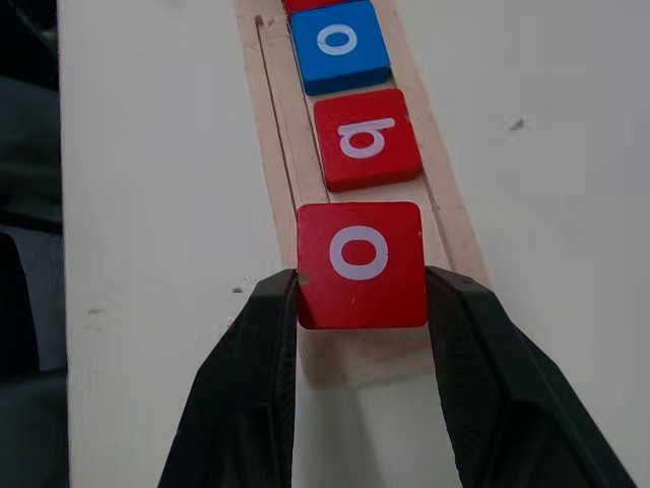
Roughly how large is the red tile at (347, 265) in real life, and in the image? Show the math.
Real span ≈ 3.0 cm
Edges: (299, 267), (423, 264)
Apparent span = √((423 − 299)² + (267 − 264)²) = 124 px
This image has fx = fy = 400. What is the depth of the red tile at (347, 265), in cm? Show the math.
Depth = focal length × real span / apparent span = 400 × 3.0 / 124 = 9.7 cm
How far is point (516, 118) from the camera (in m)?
0.15
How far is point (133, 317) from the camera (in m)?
0.14
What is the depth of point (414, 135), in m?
0.14
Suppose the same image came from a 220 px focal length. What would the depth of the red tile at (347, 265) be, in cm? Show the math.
Depth = focal length × real span / apparent span = 220 × 3.0 / 124 = 5.3 cm
